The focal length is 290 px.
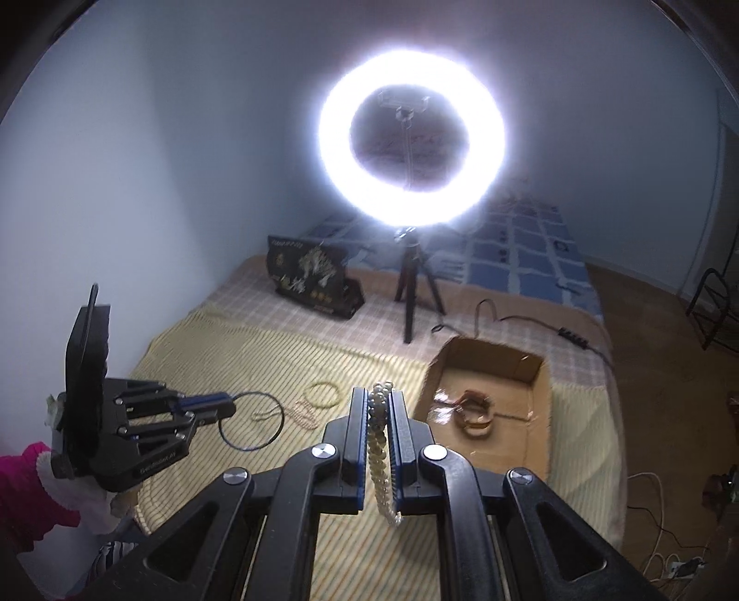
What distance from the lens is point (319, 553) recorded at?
0.835 feet

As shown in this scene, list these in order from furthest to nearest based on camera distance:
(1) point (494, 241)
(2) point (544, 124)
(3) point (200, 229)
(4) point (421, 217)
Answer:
(2) point (544, 124), (1) point (494, 241), (3) point (200, 229), (4) point (421, 217)

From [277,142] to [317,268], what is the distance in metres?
0.550

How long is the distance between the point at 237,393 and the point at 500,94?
5.579 ft

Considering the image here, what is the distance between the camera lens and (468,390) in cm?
39.3

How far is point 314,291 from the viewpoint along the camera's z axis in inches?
22.94

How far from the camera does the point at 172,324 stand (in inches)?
23.60

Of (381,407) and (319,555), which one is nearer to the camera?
(381,407)

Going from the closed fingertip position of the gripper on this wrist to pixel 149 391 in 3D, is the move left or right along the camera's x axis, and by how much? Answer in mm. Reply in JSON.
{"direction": "left", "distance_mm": 203}

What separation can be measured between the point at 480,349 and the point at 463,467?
383 mm

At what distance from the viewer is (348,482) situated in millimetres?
73

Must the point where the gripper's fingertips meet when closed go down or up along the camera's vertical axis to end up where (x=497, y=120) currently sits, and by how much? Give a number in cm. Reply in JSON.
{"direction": "up", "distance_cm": 29.8}

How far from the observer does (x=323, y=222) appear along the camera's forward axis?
3.582 feet

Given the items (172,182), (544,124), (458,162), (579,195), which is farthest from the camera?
(579,195)

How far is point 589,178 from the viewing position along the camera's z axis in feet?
3.563

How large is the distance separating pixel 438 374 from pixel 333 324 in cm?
24.3

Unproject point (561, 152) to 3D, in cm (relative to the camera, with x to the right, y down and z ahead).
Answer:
(102.7, -91.6, 108.2)

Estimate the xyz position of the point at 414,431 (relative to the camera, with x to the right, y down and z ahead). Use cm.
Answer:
(1.5, 3.9, 9.4)

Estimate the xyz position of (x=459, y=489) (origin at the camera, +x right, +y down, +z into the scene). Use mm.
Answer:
(23, 44, 62)

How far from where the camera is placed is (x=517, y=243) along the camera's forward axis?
2.802 ft

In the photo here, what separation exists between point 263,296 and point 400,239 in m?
0.378

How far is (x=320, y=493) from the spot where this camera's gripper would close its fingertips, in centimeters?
6.4

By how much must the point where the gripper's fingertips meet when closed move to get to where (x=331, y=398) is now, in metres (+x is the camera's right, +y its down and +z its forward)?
(-0.065, 0.084, 0.307)

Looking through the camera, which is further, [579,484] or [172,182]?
[172,182]

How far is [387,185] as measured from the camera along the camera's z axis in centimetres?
41.0

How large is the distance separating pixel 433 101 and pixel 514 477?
398 mm

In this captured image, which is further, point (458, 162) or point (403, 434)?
point (458, 162)
